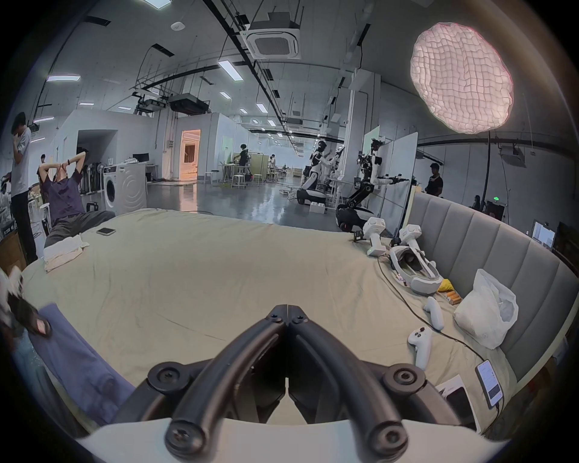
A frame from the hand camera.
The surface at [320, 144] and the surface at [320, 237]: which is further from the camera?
The surface at [320, 144].
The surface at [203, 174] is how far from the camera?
619.1 centimeters.
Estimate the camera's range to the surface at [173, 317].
30.9 centimeters.
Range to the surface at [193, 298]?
38.3 centimeters.
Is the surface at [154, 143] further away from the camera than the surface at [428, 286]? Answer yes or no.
Yes.
